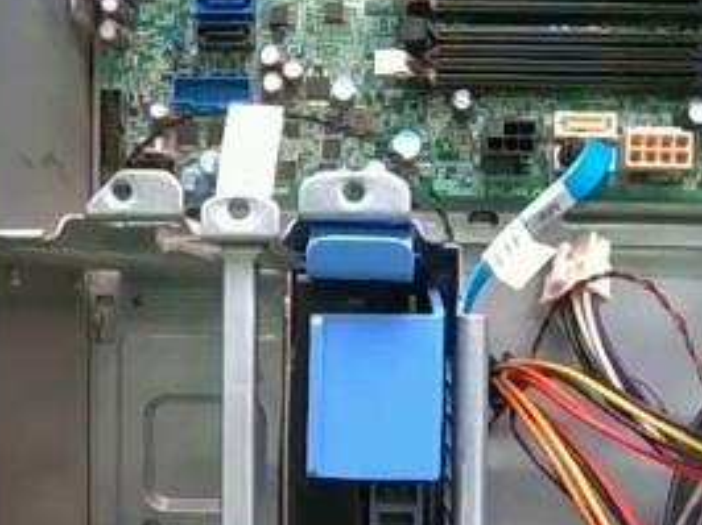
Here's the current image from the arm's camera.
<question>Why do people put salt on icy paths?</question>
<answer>Salt lowers the freezing point of water, which helps the ice melt.</answer>
<question>Relative to the point at x=267, y=236, how far back does the spot located at x=135, y=499 sit? A rough figure will do.</question>
<answer>152 mm</answer>
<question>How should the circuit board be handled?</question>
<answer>Hold it by its edges and avoid touching the components or contacts.</answer>
<question>From this vantage point, how far off is the point at x=555, y=125? A rough figure will do.</question>
<answer>297 mm</answer>
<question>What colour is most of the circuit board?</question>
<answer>Green</answer>
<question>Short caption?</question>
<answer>Inside an open computer case</answer>
<question>Who is nearer to the camera, the point at x=88, y=399 or the point at x=254, y=352?</question>
<answer>the point at x=254, y=352</answer>
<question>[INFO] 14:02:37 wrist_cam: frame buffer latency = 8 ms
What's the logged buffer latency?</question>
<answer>8 ms</answer>
<question>depth from camera for the point at x=14, y=238
A rough figure will do.</question>
<answer>164 mm</answer>
